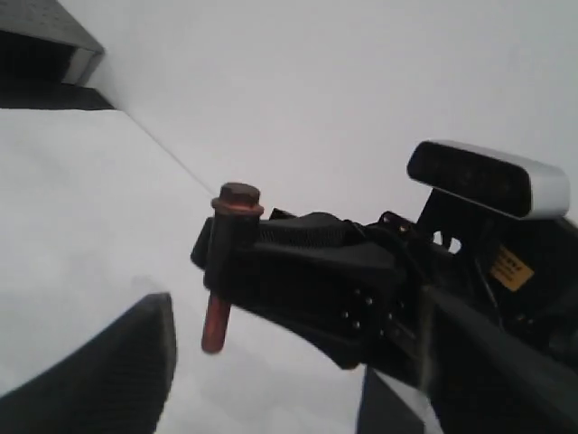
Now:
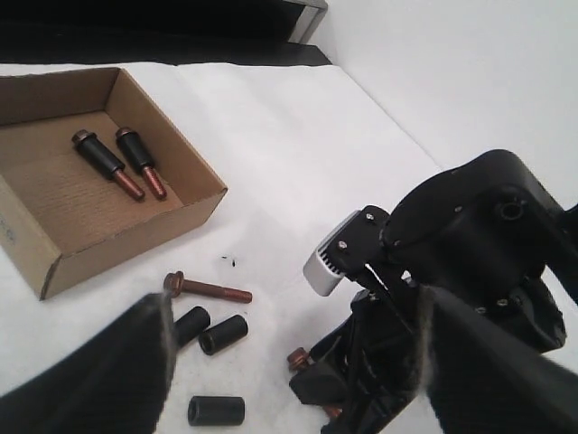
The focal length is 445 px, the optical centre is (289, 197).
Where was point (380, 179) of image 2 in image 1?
[163, 228]
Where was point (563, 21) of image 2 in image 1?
[314, 84]
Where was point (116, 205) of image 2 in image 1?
out of view
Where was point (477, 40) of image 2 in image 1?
[248, 95]
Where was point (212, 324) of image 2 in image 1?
out of view
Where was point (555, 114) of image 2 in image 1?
[315, 163]
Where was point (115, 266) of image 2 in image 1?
out of view
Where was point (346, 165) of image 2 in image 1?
[123, 217]
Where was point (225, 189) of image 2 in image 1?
out of view
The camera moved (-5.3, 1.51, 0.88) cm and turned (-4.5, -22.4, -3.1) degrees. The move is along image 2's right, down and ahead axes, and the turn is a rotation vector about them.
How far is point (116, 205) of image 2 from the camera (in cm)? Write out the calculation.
Match in image 1: out of view, so can't triangulate
Estimated depth: about 36.0 cm
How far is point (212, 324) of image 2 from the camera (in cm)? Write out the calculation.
Match in image 1: out of view, so can't triangulate
Estimated depth: about 33.9 cm
